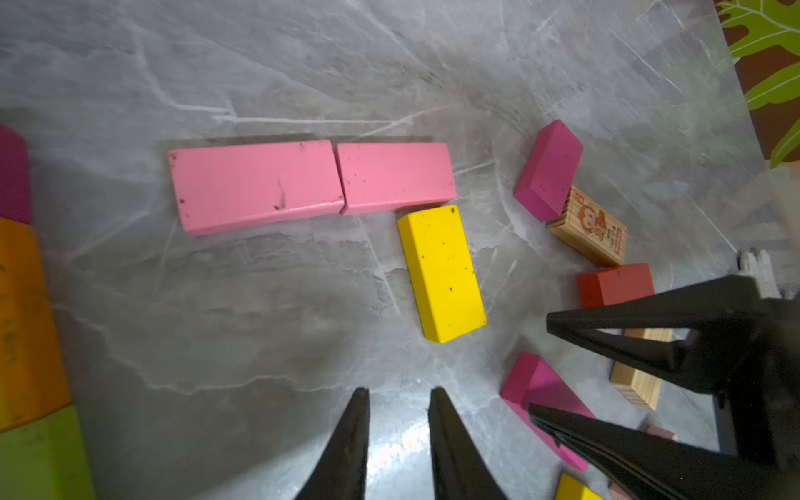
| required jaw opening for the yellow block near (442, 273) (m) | 0.033 |
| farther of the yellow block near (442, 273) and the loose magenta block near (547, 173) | loose magenta block |
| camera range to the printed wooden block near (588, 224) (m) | 0.187 |
